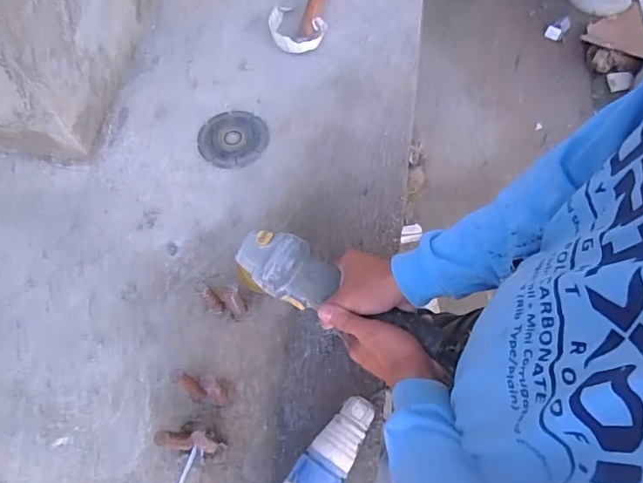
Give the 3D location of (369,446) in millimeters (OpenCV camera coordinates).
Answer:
(57, 240, 572)

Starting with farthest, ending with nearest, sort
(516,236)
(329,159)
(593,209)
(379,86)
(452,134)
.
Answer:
(452,134) > (379,86) > (329,159) > (516,236) > (593,209)

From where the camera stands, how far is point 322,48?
813 mm

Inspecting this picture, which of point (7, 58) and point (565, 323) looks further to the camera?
point (7, 58)

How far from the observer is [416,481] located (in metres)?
0.366

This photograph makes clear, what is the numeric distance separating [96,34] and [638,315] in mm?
742

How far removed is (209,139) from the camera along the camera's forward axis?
741 millimetres

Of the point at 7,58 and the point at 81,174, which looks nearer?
the point at 7,58

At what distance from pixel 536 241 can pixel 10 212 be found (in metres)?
0.688

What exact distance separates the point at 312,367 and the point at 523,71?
4.975ft

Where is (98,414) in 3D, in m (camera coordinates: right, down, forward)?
(-0.265, 0.206, 0.591)

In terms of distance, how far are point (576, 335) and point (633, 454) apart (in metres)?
0.073

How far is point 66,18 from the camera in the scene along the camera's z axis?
639 millimetres

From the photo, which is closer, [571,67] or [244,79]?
[244,79]

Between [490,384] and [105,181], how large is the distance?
60.9 cm

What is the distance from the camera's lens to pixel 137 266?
0.670m

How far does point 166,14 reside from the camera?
33.92 inches

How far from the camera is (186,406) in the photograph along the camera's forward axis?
0.596 m

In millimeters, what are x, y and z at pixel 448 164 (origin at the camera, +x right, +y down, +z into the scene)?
(404, -244, 1572)

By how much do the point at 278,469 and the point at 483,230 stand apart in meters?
0.352

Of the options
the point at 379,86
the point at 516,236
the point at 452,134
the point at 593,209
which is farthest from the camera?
the point at 452,134

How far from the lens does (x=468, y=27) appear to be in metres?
1.786

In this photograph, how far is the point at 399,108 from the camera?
782mm
